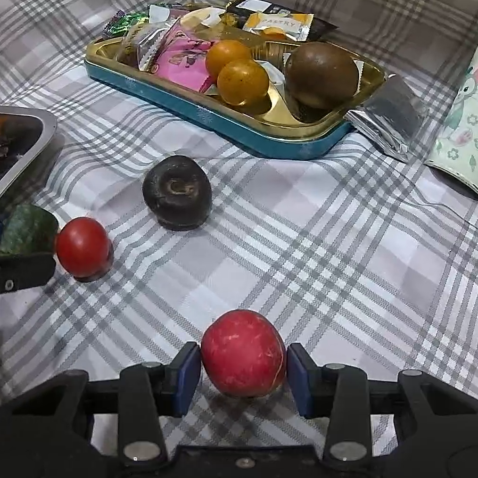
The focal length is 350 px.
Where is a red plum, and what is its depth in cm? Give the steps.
Location: (242, 359)
Opposite edges: (243, 309), (243, 397)
Size in pixels = 397 - 309 = 88 px
Physical size ≈ 3.5 cm
Depth = focal length · physical size / size in pixels = 350 · 3.5 / 88 = 13.9 cm
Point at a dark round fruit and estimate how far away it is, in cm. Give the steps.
Location: (177, 192)
Opposite edges: (158, 162), (200, 225)
Size in pixels = √((200 - 158)² + (225 - 162)²) = 76 px
Physical size ≈ 4.9 cm
Depth = focal length · physical size / size in pixels = 350 · 4.9 / 76 = 22.6 cm
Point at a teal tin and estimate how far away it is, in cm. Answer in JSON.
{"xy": [237, 116], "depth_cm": 24.6}
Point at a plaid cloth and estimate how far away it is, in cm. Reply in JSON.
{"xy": [357, 262], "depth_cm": 21.6}
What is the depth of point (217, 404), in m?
0.17
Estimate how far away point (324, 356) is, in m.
0.18
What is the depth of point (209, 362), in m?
0.13
